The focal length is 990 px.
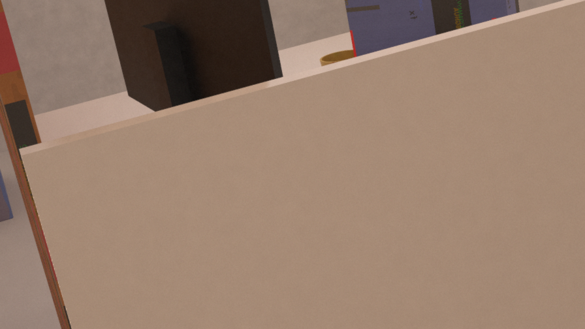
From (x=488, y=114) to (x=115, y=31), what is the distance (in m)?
0.76

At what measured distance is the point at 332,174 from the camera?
774 millimetres

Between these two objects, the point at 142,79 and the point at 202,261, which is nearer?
the point at 202,261

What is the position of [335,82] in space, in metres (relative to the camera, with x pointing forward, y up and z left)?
(0.756, 0.063, -0.033)

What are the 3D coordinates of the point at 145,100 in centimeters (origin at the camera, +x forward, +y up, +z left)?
(139.1, 9.0, 20.7)

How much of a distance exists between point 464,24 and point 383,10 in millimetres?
100

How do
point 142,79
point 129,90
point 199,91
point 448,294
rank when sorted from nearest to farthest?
point 448,294 → point 199,91 → point 142,79 → point 129,90

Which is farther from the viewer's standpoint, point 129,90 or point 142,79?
point 129,90

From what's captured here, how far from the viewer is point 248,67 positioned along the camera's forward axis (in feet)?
3.15

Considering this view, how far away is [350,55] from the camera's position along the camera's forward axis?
1.61 metres

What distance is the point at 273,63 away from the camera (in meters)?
0.90

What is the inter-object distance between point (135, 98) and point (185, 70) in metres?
0.30

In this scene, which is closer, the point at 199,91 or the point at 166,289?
the point at 166,289

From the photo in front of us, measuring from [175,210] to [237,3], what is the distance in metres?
0.27

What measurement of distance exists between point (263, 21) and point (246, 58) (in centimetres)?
7.7

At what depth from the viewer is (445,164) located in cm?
80.7

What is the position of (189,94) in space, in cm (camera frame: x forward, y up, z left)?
(116.8, 8.3, 12.1)

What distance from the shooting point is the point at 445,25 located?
1.15 meters

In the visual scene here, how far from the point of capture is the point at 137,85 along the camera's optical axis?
55.38 inches

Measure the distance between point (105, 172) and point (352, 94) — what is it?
19.7 centimetres

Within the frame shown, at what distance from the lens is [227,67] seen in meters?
1.02

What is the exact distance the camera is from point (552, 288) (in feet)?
2.87

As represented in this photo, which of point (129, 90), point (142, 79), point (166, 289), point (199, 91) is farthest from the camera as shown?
point (129, 90)
